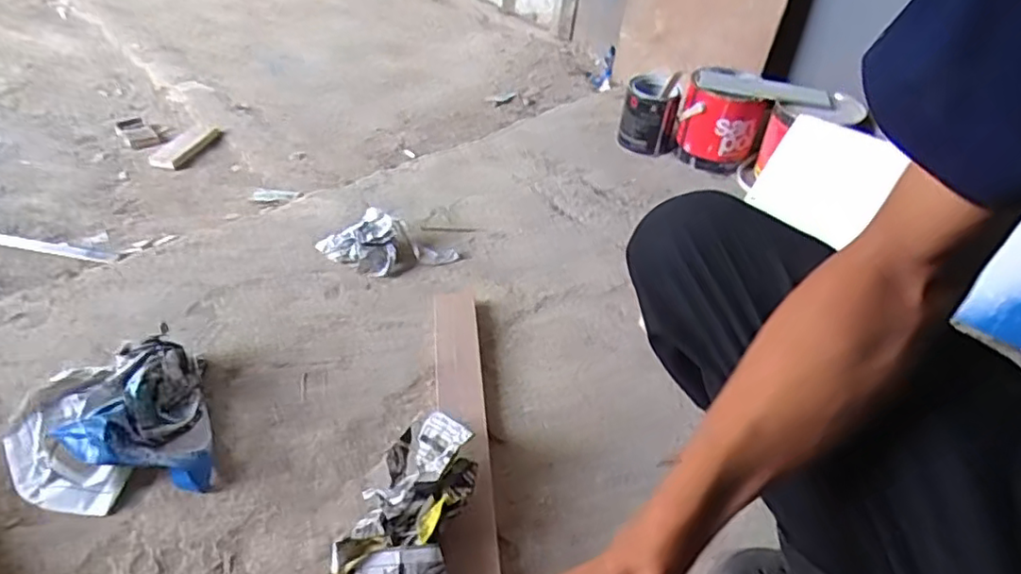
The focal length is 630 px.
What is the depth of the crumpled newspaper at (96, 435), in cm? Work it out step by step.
Edges: (3, 455), (208, 407)
True size ≈ 23.1 cm
Size in the image = √((208 - 3)² + (455 - 407)²) = 211 px
Depth = focal length × true size / size in the image = 630 × 23.1 / 211 = 69.0 cm
